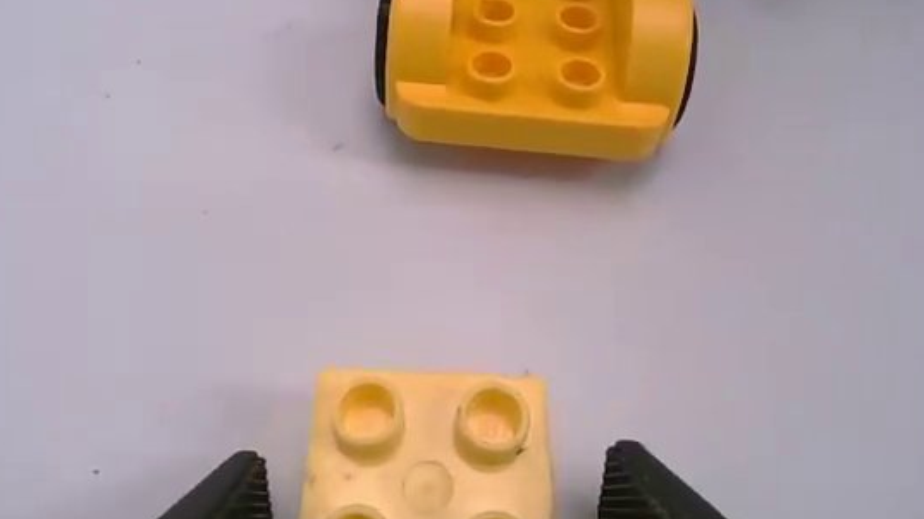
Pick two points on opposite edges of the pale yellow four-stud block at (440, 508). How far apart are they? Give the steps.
True size ≈ 3.1 cm
Endpoints: (300, 508), (551, 508)
Size in the image = 551 - 300 = 251 px
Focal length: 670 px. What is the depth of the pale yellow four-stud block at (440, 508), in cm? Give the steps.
Distance from the camera = focal length * true size / size in the image = 670 * 3.1 / 251 = 8.3 cm
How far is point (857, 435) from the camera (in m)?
0.110
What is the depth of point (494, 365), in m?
0.116
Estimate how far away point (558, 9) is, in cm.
13.1
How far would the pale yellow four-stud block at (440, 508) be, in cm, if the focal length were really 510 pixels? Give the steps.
Distance from the camera = focal length * true size / size in the image = 510 * 3.1 / 251 = 6.3 cm
